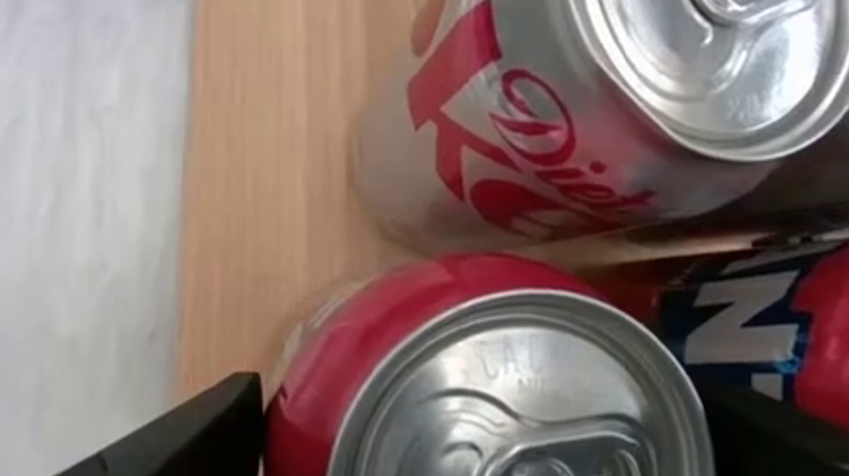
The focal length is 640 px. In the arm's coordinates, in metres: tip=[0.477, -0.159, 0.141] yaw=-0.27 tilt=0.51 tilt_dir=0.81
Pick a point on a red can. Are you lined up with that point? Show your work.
Red can: at (489, 437)
Where the gripper would land: (467, 411)
Error right in the image ~ -0.006 m, after correcting for the viewing angle (in raw pixels, the point is right of the landing spot)
Error up in the image ~ -0.002 m
Image right, in the arm's axes = (cos(yaw), sin(yaw)) = (cos(-0.27), sin(-0.27)) = (0.964, -0.267)
Image up, in the arm's axes = (-sin(yaw), cos(yaw)) = (0.267, 0.964)
Move = error right * image right + error up * image up = -0.006 * (0.964, -0.267) + (-0.002) * (0.267, 0.964) = (-0.006, 0.000) m
Goal = tip + move = (0.477, -0.159) + (-0.006, 0.000) = (0.471, -0.159) m
Length of the move = sqrt((-0.006)**2 + 0.000**2) = 0.006 m
Lined up (within 0.02 m)? 0.006 < 0.02, so yes
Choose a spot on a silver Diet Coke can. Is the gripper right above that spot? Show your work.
Silver Diet Coke can: at (640, 85)
Where the gripper would land: (467, 411)
Error right in the image ~ 0.019 m
Error up in the image ~ 0.049 m
Image right, in the arm's axes = (cos(yaw), sin(yaw)) = (cos(-0.27), sin(-0.27)) = (0.964, -0.267)
Image up, in the arm's axes = (-sin(yaw), cos(yaw)) = (0.267, 0.964)
Move = error right * image right + error up * image up = 0.019 * (0.964, -0.267) + 0.049 * (0.267, 0.964) = (0.031, 0.042) m
Goal = tip + move = (0.477, -0.159) + (0.031, 0.042) = (0.508, -0.117) m
Length of the move = sqrt(0.031**2 + 0.042**2) = 0.052 m
Lined up (within 0.02 m)? 0.052 >= 0.02, so no
